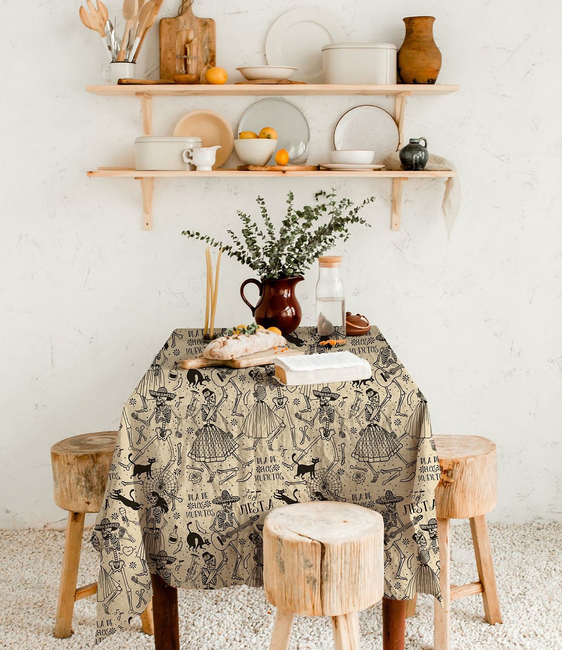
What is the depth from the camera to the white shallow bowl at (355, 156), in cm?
234.6
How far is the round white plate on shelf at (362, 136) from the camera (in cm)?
254.3
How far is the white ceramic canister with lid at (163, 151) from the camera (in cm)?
233.8
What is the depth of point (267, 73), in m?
2.328
